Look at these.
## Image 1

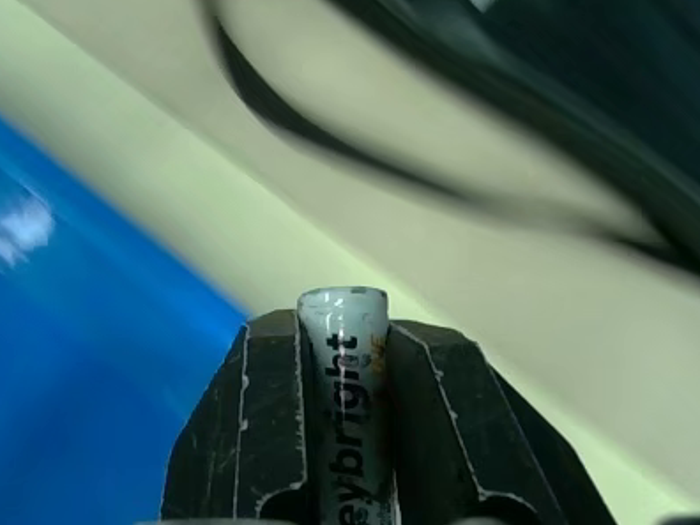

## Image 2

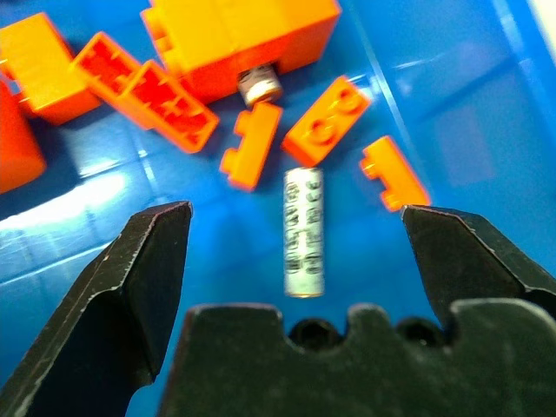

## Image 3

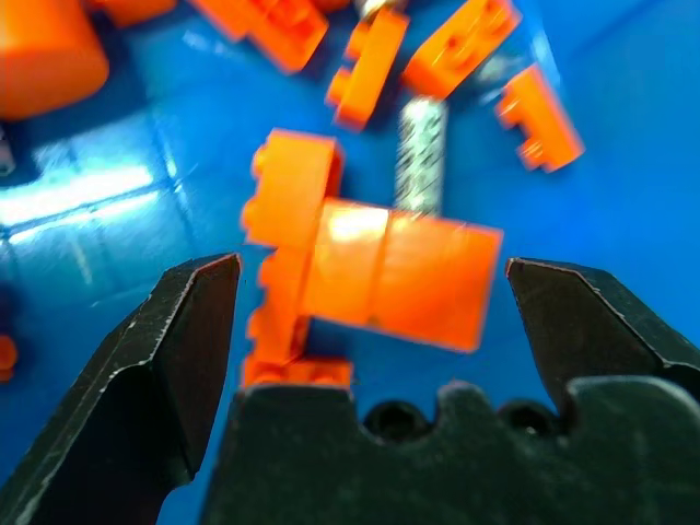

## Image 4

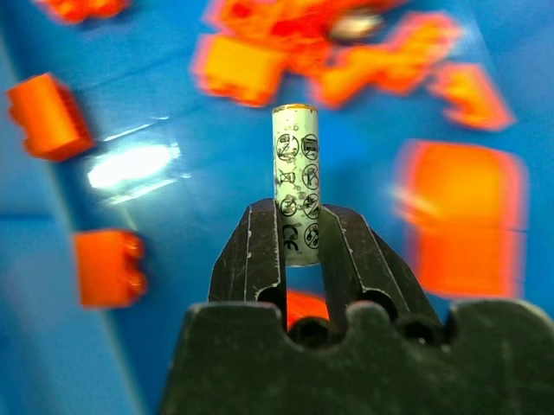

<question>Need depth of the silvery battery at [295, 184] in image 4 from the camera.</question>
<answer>106 millimetres</answer>
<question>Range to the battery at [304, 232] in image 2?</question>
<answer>127 millimetres</answer>
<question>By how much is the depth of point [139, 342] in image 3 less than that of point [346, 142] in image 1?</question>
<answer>211 millimetres</answer>
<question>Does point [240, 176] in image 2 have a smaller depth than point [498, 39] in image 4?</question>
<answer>yes</answer>
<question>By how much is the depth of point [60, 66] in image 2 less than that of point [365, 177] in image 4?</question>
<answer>31 millimetres</answer>
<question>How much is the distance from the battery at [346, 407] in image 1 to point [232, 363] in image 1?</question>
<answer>20 millimetres</answer>
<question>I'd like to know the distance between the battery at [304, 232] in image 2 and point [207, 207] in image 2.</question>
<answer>38 millimetres</answer>
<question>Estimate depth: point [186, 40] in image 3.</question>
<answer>131 millimetres</answer>
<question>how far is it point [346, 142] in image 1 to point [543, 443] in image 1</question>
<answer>213 millimetres</answer>
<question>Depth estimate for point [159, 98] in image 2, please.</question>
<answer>115 millimetres</answer>
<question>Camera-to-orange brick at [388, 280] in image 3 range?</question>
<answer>110 millimetres</answer>
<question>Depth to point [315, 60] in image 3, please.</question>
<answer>136 millimetres</answer>
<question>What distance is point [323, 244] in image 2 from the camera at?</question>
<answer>133 millimetres</answer>
